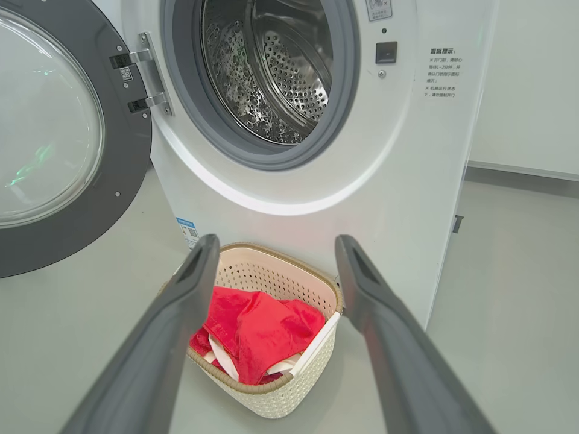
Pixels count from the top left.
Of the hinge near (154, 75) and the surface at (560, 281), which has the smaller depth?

hinge near (154, 75)

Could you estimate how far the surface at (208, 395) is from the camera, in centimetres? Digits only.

49.8

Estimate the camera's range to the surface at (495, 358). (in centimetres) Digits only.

51.6

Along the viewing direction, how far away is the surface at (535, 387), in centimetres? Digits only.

46.5

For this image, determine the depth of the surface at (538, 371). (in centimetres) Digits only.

48.7

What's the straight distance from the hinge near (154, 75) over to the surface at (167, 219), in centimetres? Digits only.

66.0

